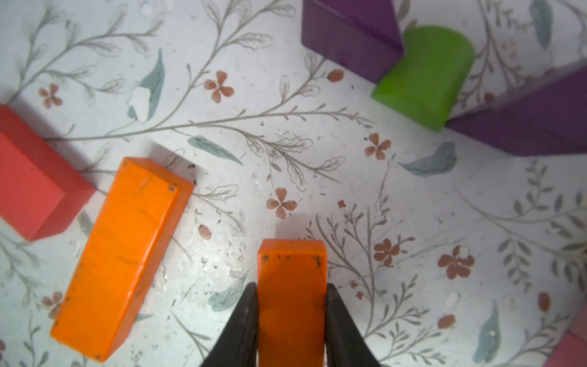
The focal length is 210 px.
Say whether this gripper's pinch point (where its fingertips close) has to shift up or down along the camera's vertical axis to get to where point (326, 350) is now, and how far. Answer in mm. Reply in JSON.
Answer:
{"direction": "down", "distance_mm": 18}

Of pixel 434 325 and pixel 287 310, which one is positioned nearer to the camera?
pixel 287 310

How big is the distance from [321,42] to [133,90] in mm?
95

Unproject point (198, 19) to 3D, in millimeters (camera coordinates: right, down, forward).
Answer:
(-46, -74, 101)

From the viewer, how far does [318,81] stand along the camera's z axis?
0.332 feet

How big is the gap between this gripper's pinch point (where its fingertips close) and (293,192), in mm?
46

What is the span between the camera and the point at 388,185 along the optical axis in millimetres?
103

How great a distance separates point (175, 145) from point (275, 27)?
0.242 feet

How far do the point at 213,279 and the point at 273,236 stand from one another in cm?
3.9

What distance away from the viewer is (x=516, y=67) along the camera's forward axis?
9.9 cm

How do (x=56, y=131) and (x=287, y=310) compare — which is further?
(x=56, y=131)

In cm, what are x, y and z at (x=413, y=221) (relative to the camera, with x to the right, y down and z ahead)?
(6.2, 2.0, 10.4)

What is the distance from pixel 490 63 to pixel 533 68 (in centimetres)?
2.0

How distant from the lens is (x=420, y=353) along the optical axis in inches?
4.23

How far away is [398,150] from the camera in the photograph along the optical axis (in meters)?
0.102

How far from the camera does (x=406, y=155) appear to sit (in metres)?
0.102

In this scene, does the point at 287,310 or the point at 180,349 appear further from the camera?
the point at 180,349

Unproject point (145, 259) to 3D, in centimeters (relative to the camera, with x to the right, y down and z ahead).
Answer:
(-6.8, 3.5, 9.6)

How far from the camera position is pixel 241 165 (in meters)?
0.105

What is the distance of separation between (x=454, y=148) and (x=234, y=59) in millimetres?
116

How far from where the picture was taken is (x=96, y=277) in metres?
0.097

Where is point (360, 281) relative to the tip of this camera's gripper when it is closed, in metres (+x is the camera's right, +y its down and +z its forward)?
(0.035, -0.002, 0.011)

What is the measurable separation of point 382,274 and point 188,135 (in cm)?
12.0

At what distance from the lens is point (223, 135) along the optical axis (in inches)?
4.09

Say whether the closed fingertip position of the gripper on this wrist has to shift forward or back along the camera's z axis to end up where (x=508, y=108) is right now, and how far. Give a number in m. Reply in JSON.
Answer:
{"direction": "back", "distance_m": 0.023}
